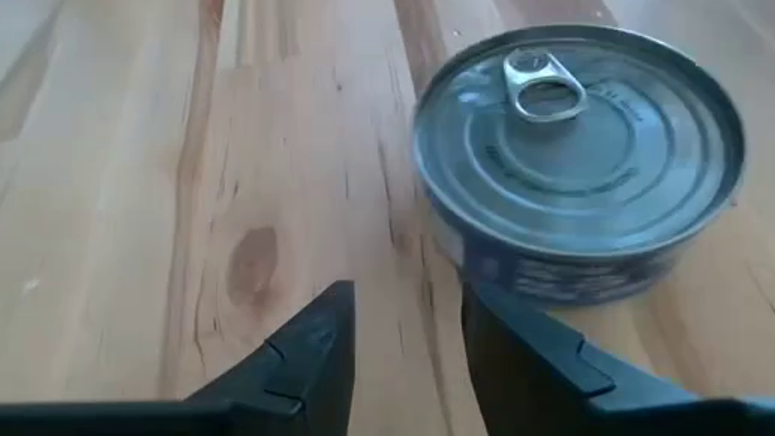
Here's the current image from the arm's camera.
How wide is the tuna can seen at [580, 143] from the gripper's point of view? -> The tuna can seen at [580, 143] has a width of 0.081 m.
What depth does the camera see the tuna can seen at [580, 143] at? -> The tuna can seen at [580, 143] has a depth from the camera of 0.131 m.
